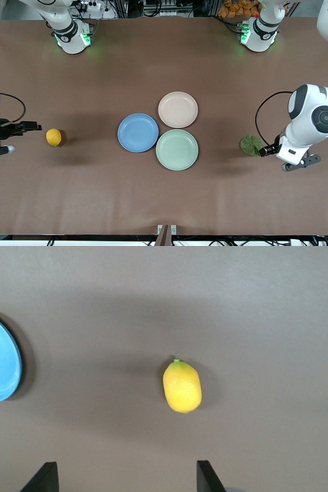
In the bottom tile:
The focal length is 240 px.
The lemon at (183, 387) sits 0.206 metres from the gripper's fingertips.
